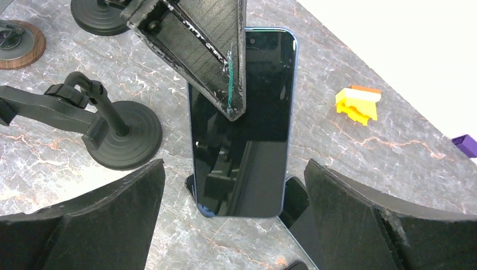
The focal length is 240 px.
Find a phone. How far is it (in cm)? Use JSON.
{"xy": [241, 146], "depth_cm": 17.5}
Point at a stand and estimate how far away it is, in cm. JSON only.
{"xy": [121, 129], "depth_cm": 35.1}
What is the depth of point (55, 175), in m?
0.349
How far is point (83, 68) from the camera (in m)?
0.409
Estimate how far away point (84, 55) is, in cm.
41.7
